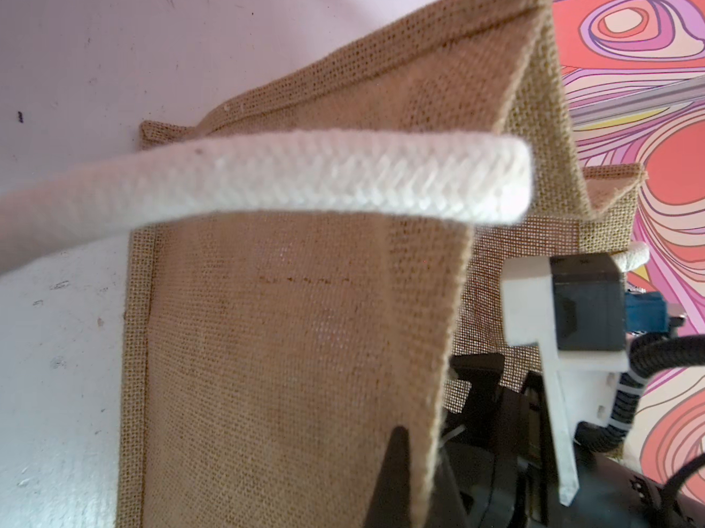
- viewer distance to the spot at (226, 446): 17.1cm
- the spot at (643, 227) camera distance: 69.5cm
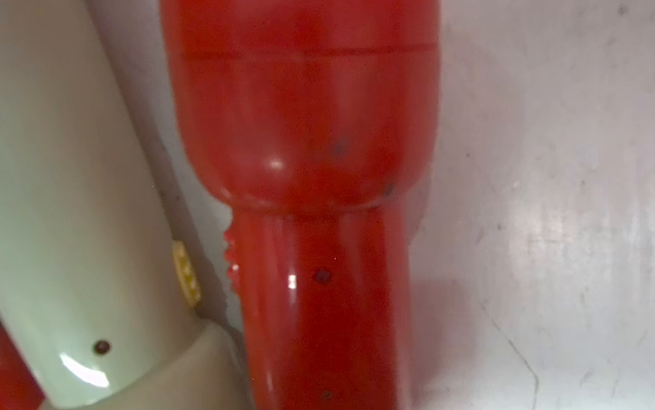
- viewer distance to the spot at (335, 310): 7.3cm
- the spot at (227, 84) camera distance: 6.3cm
